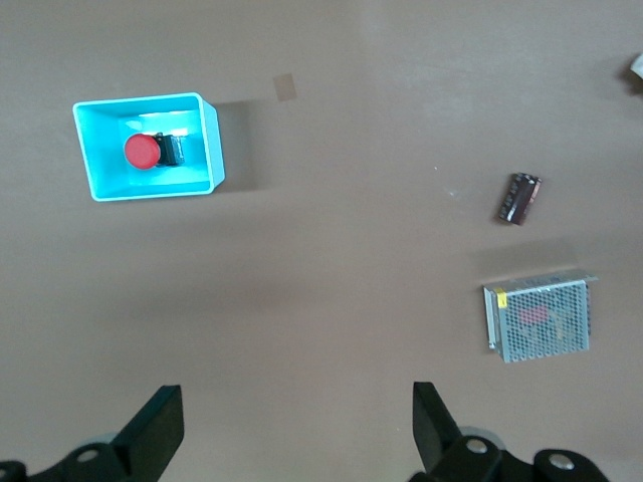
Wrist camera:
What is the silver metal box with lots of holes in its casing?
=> It looks like a power supply
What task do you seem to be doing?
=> Probably sorting parts into a bin
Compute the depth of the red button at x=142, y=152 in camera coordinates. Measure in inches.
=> 16.6
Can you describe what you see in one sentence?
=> My two black gripper fingers are over a plain greyish-brown surface holding a cyan bin with a red-capped part in it, a small dark block-shaped item, and a perforated metal box, with a bit of something pale at the right edge.
